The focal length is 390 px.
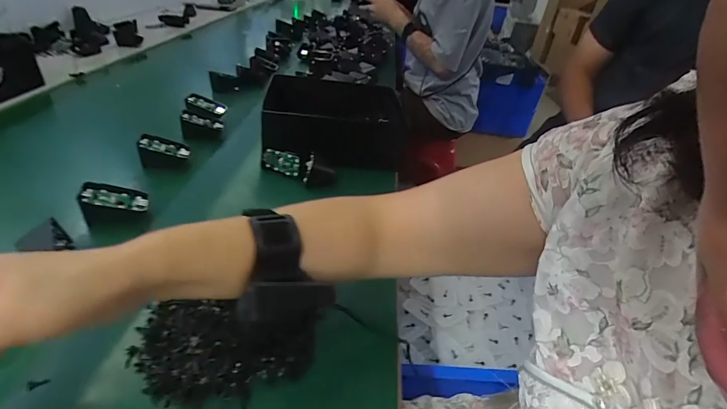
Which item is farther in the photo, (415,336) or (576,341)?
(415,336)

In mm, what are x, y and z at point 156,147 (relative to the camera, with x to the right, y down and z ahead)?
(-296, -81, 553)

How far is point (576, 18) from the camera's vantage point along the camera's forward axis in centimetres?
231.8

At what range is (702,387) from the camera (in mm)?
154

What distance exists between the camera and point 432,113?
4.073 ft

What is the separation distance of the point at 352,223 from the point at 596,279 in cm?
17.4

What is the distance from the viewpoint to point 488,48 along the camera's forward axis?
149.9 cm

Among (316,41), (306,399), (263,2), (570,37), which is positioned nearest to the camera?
(306,399)

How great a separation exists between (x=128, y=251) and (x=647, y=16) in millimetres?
951

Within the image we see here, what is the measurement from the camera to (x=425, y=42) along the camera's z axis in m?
1.025

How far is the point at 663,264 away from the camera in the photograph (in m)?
0.190

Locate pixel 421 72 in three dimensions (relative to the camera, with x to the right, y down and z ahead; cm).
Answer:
(17.8, -40.3, 117.7)

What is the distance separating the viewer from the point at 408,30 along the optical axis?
3.390 ft

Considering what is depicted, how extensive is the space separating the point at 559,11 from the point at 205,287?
276.8 centimetres

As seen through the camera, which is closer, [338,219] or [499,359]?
[338,219]

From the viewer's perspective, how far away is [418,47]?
3.435 feet

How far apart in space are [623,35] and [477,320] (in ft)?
2.176

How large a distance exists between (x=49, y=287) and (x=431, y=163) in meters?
1.228

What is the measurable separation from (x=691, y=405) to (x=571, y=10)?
8.860 ft

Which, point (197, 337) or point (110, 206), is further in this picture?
point (110, 206)

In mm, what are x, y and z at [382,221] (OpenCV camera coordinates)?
(16, 14, 318)

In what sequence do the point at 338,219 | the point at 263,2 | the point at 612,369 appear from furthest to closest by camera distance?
the point at 263,2 > the point at 338,219 > the point at 612,369

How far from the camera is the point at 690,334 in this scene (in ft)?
0.530
